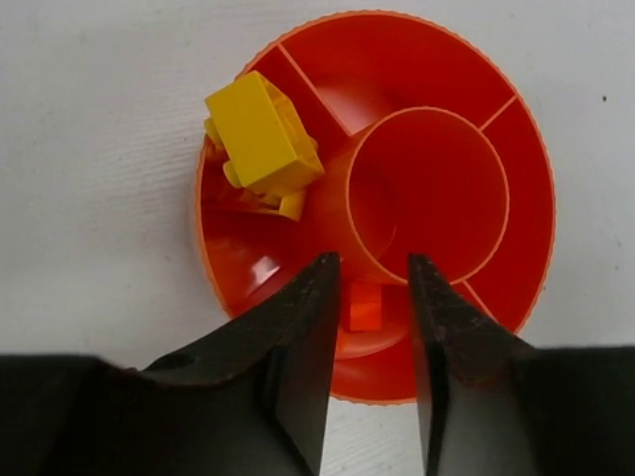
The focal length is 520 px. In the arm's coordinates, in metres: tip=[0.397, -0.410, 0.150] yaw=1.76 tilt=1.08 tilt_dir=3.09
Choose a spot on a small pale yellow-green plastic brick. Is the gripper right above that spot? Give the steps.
Small pale yellow-green plastic brick: at (273, 160)
Going straight down, the gripper lands at: (350, 264)
Offset right in the image ≈ -0.026 m
Offset up in the image ≈ 0.030 m
Image right, in the arm's axes = (cos(yaw), sin(yaw)) = (cos(1.76), sin(1.76)) = (-0.188, 0.982)
Image up, in the arm's axes = (-sin(yaw), cos(yaw)) = (-0.982, -0.188)
Move = offset right × image right + offset up × image up = -0.026 × (-0.188, 0.982) + 0.030 × (-0.982, -0.188) = (-0.025, -0.031) m
New position = tip + move = (0.397, -0.410) + (-0.025, -0.031) = (0.372, -0.441) m
Distance to move = √((-0.025)² + (-0.031)²) = 0.040 m
Lined up (within 0.02 m)? 0.040 ≥ 0.02, so no
